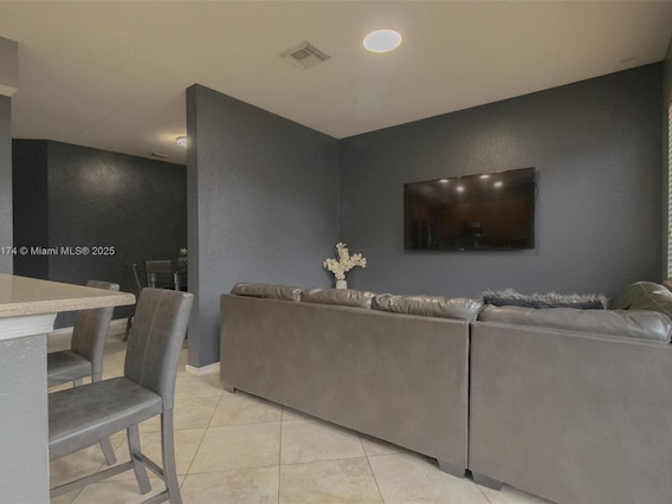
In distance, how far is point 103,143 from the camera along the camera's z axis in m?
4.85

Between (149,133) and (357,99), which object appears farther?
(149,133)

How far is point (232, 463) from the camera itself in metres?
1.78

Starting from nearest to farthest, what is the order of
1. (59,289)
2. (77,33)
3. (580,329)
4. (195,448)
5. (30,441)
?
(30,441) < (59,289) < (580,329) < (195,448) < (77,33)

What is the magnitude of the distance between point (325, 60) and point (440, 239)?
2.28 m

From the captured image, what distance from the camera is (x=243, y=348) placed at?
245cm

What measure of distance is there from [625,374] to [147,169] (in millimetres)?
6306

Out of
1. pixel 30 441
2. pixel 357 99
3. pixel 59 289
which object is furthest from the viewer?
pixel 357 99

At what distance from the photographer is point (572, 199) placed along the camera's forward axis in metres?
3.25

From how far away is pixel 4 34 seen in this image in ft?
7.85

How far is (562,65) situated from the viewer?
284cm

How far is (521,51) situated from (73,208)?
560 cm

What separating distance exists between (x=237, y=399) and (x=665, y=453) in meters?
2.36

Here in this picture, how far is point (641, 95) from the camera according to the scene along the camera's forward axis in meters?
2.92

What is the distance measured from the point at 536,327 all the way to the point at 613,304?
1.47 m

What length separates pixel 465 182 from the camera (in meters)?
3.79

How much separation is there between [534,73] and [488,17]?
109 cm

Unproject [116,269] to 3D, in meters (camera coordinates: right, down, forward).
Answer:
(-3.31, 0.26, 5.22)

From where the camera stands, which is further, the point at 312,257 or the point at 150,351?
the point at 312,257

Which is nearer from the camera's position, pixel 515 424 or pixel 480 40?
pixel 515 424

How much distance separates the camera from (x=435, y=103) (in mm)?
3602

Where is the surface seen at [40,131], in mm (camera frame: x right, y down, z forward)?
(-3694, -1504, 4342)

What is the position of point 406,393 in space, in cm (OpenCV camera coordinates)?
(36, 72, 172)
